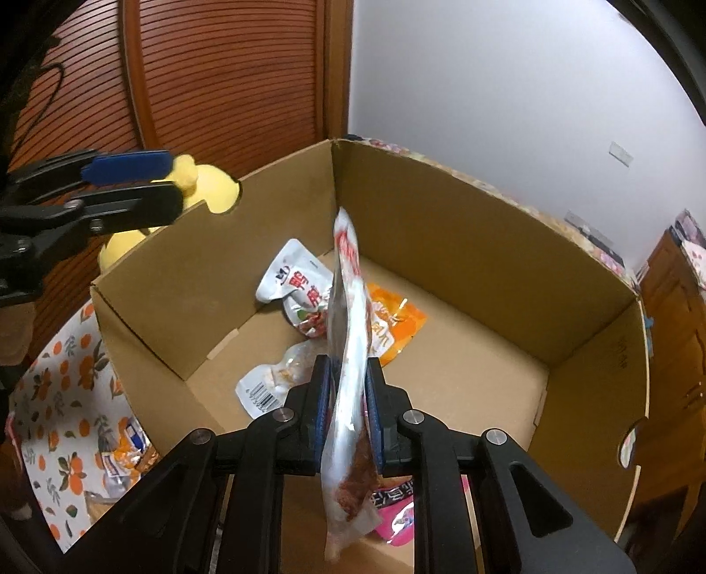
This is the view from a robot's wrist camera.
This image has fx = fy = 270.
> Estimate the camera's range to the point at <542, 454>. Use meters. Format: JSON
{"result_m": 0.141}
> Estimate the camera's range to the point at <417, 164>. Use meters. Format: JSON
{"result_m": 0.195}
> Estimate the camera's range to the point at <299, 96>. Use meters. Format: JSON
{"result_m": 0.820}
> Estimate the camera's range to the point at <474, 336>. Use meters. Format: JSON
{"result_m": 0.237}
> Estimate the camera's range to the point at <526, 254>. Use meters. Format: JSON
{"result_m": 0.176}
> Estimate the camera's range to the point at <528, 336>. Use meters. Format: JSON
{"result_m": 0.213}
